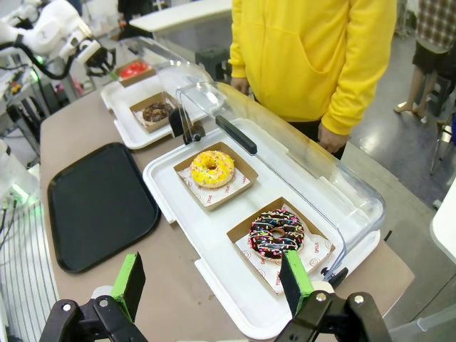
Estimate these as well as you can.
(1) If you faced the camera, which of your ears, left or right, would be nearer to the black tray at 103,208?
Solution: right
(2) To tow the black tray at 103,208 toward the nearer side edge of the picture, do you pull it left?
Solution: yes
